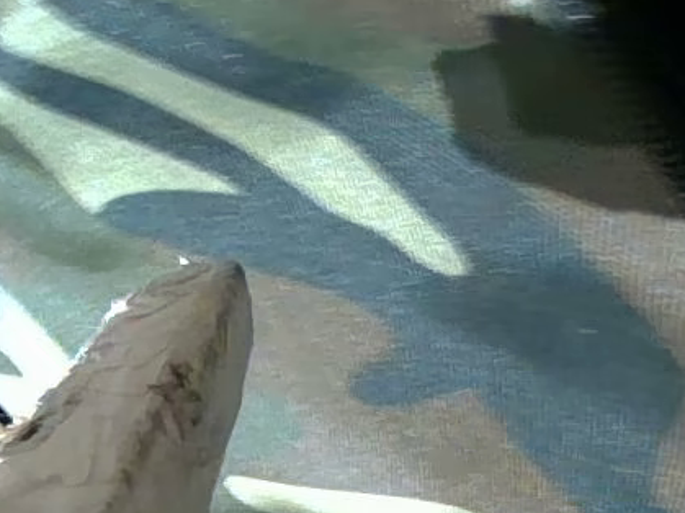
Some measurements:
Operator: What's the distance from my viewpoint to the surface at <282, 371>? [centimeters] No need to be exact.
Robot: Depth: 23 centimeters.
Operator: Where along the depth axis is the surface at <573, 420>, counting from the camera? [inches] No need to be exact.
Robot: Approximately 7 inches.
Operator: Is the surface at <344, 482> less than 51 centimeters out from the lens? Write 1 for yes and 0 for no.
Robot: 1
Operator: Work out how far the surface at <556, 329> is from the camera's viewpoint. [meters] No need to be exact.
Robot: 0.17 meters.
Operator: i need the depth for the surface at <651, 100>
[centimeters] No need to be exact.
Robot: 13 centimeters, roughly.
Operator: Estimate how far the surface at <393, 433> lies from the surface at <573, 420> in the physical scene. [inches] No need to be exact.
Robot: About 2 inches, straight-line.
